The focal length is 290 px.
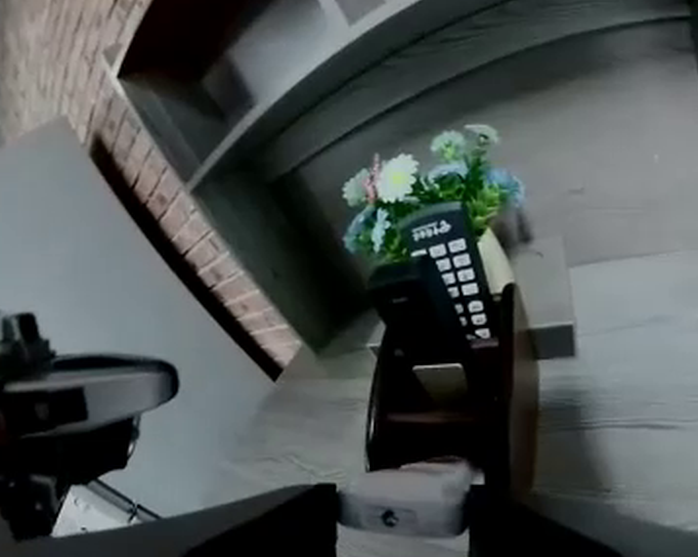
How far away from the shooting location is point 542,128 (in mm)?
292

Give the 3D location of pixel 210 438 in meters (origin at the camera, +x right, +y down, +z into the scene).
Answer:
(-0.388, 0.407, 0.694)

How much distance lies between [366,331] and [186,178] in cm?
36.5

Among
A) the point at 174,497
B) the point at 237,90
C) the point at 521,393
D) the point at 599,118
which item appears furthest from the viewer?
the point at 174,497

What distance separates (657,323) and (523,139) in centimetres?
25.6

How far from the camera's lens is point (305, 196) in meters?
0.508

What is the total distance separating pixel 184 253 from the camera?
2.702 ft

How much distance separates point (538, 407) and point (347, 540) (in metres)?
0.221

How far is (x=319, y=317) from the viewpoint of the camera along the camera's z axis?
0.551 meters

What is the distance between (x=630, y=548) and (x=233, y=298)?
91.7 cm

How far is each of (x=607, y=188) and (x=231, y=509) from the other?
1.451 feet

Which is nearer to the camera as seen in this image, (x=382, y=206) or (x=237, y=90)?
(x=382, y=206)

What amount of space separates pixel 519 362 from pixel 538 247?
25.4 cm

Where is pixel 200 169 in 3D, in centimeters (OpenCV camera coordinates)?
(-19.8, -15.0, 38.7)

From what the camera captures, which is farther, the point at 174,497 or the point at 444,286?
the point at 174,497

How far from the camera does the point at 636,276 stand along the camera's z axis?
0.268 meters

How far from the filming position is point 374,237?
27.4 cm

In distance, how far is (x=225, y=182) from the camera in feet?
1.531

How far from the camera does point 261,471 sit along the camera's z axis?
0.349m

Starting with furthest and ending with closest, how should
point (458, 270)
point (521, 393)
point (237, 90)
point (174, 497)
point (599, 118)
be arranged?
point (174, 497), point (237, 90), point (599, 118), point (458, 270), point (521, 393)

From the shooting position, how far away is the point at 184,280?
917 mm

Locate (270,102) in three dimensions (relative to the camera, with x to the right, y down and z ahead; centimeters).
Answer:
(-8.0, -17.6, 28.8)
